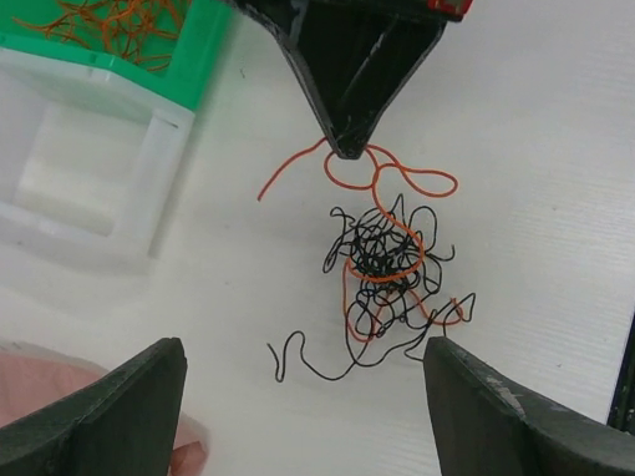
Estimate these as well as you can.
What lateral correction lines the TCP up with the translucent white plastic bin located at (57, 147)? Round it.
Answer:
Roughly 9 inches left.
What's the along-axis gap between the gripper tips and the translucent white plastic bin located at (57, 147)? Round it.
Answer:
12 inches more.
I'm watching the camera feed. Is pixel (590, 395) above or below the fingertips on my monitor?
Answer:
In the image, pixel (590, 395) is below the fingertips.
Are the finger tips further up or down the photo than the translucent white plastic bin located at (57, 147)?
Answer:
The finger tips are further down in the photo.
